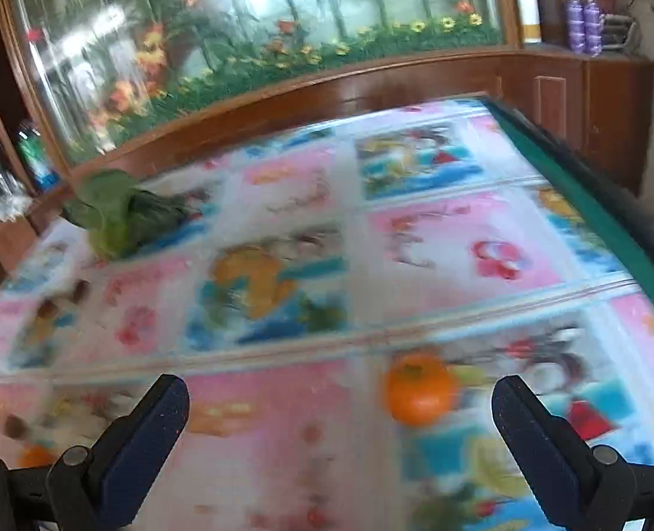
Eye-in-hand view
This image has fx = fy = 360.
(1) checking depth order, the surface at (274,274) or the surface at (550,24) nearer the camera?
Solution: The surface at (274,274)
(2) What's the depth to the surface at (267,149), in centimetres?
Solution: 46.5 cm
(3) the depth at the surface at (284,361), in centimetres?
Solution: 21.3 cm
(4) Say which is more distant from the camera: the surface at (83,164) or the surface at (181,43).
Solution: The surface at (83,164)
(5) How far is the surface at (550,24) to the surface at (83,164), in centimetres?
Solution: 191.3 cm
(6) Tell me if the surface at (619,272) is beyond 8 cm from the camera. (yes/no)
Solution: Yes
